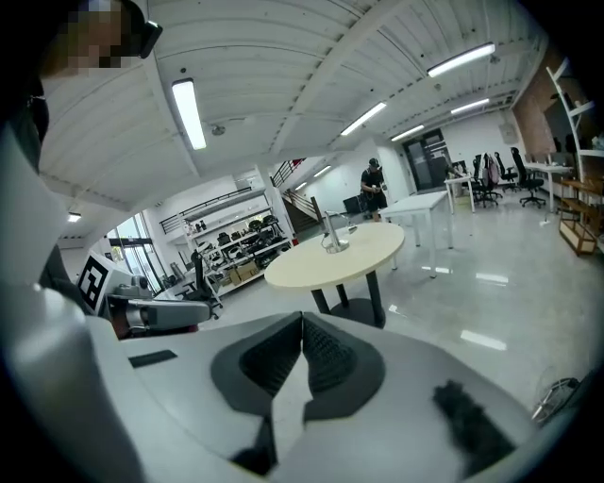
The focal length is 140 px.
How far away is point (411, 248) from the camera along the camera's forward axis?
189.1 cm

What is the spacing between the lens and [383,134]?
4.141 meters

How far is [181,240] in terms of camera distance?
23.055 ft

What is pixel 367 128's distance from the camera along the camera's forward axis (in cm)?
348.3

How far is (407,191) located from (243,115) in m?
6.038

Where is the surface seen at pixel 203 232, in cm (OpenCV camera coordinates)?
(-202.0, -19.0, 247.2)

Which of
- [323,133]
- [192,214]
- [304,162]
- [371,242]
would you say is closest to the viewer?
[371,242]

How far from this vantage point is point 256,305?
2.055 metres

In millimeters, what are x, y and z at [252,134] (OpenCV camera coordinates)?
(-1054, -2170, 2357)

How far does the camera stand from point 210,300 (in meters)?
2.590

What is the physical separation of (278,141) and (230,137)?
1109mm

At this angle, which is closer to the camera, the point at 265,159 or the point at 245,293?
the point at 245,293

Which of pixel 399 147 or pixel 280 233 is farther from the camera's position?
pixel 399 147

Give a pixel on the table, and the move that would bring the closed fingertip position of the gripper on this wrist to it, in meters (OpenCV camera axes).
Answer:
[335,257], offset (0.177, 0.031, 0.669)

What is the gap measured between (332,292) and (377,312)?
77.6 centimetres

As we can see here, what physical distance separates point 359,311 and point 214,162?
3.918 meters

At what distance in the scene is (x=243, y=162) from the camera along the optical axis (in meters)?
3.100

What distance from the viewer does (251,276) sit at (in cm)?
282.4

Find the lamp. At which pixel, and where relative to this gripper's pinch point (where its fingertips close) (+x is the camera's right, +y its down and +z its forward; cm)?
(330, 232), offset (16.4, -11.1, 74.1)
